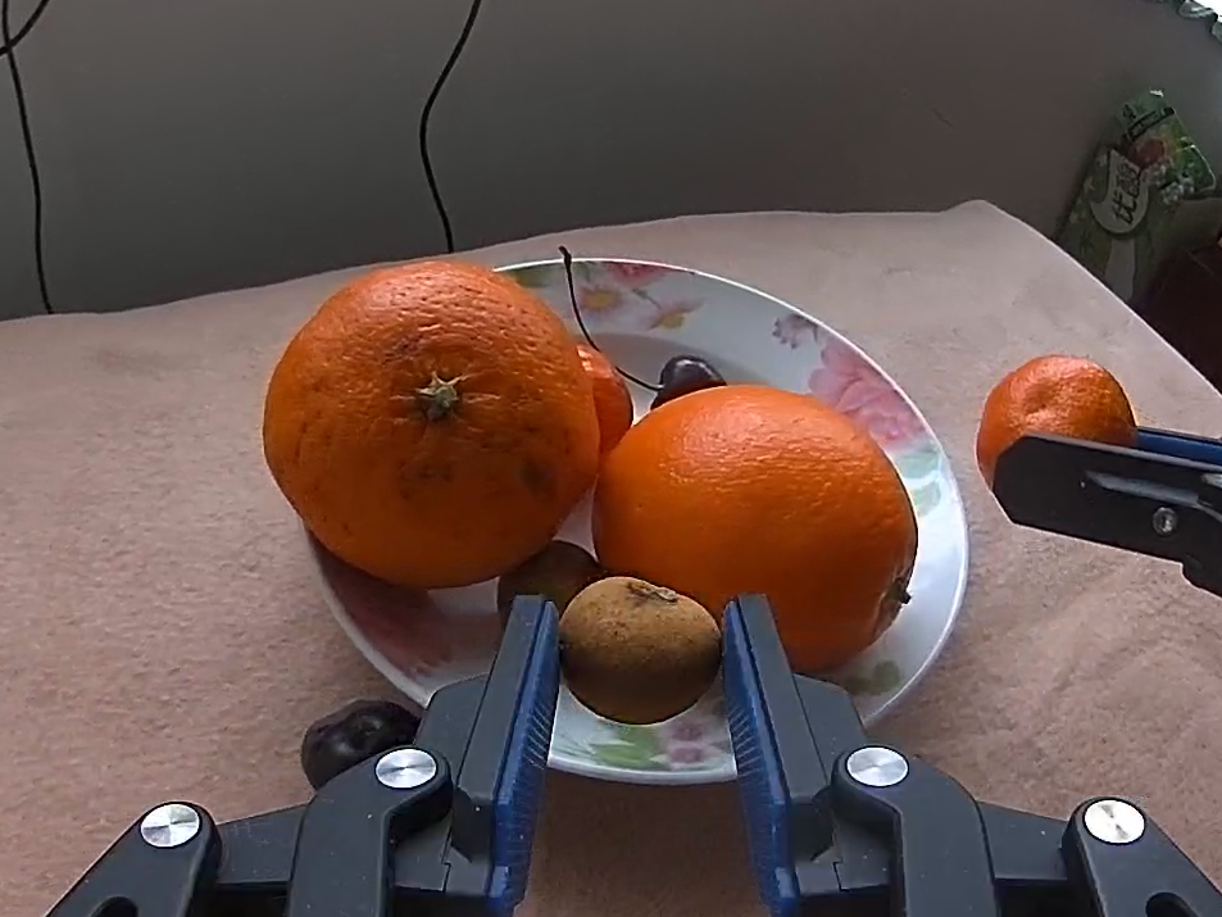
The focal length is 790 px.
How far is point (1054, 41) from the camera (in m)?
0.583
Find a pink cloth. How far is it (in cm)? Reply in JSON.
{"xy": [12, 562], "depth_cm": 17.1}
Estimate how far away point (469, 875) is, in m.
0.068
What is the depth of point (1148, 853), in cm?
5.8
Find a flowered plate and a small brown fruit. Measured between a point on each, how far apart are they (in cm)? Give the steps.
Flowered plate: at (645, 313), depth ≈ 26.4 cm
Small brown fruit: at (639, 649), depth ≈ 11.7 cm
Offset across the image ≈ 7.0 cm
Depth offset = 26.4 − 11.7 = 14.7 cm
Total distance = √(offset across the image² + depth offset²) = √(7.0² + 14.7²) = 16.3 cm
